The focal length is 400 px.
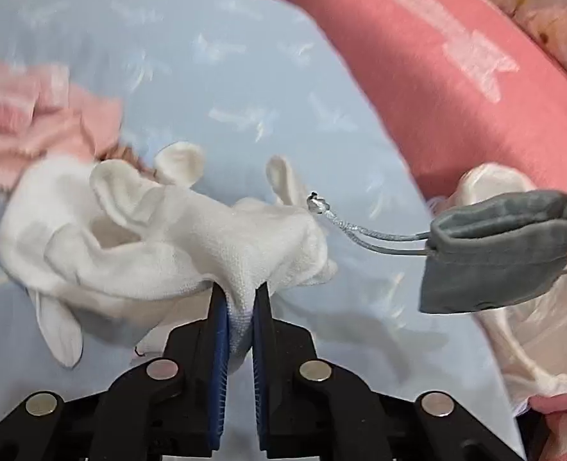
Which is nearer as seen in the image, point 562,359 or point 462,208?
point 462,208

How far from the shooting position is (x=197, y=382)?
0.258 ft

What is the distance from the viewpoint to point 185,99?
0.900 feet

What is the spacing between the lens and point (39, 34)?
0.246m

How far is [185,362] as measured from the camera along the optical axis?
0.277 feet

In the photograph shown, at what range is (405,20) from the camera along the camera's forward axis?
0.436 meters

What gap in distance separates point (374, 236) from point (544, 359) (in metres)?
0.304

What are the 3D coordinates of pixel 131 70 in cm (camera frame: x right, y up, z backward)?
(-11.5, 12.1, -26.7)

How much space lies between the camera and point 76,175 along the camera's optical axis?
182 millimetres

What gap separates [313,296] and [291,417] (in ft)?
0.547

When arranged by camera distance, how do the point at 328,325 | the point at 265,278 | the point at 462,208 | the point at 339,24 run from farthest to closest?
the point at 339,24 → the point at 328,325 → the point at 462,208 → the point at 265,278

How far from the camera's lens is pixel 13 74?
0.207 meters

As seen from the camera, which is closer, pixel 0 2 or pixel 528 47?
pixel 0 2

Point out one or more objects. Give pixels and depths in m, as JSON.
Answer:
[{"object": "white cloth glove", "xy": [165, 249], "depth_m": 0.128}, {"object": "grey drawstring pouch", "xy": [498, 252], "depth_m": 0.138}]

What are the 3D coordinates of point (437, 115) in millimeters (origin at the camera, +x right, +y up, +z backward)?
(191, 135, -441)

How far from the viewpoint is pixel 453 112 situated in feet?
1.405

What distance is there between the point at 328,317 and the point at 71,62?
25.7 centimetres
